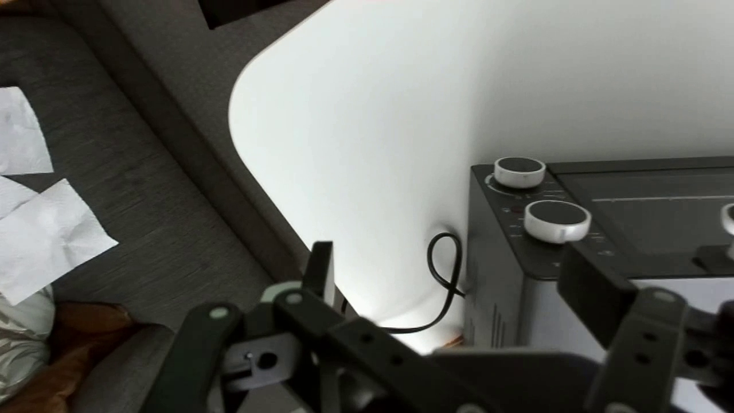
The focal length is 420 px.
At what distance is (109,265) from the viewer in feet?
2.830

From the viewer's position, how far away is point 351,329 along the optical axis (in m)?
0.094

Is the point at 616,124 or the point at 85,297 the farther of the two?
the point at 85,297

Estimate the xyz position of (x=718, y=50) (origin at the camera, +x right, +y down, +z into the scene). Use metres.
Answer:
(0.326, -0.148, 0.394)

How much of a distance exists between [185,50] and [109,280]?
2.072 feet

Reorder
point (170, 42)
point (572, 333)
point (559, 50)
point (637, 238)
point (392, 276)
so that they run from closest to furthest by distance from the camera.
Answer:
point (572, 333) < point (637, 238) < point (559, 50) < point (392, 276) < point (170, 42)

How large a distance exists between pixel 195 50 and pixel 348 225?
0.907m

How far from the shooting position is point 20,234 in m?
0.850

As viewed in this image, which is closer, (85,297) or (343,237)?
(343,237)

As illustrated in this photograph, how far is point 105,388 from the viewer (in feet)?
2.633

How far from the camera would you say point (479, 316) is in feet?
1.355

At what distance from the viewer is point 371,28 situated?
0.396 metres

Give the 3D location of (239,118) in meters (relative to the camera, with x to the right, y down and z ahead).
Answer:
(-0.134, -0.093, 0.433)

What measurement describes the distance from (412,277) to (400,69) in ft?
0.778

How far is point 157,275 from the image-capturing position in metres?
0.863

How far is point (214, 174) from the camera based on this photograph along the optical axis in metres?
1.153

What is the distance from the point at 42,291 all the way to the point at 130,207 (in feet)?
1.016

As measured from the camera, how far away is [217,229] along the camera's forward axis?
92.2 centimetres

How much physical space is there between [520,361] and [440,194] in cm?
37.3

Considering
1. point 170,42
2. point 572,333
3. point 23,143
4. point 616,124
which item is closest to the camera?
point 572,333

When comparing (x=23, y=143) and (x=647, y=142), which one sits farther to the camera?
(x=23, y=143)

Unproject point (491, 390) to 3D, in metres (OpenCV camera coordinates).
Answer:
(0.024, 0.037, 0.085)

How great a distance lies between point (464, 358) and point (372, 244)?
0.392 m
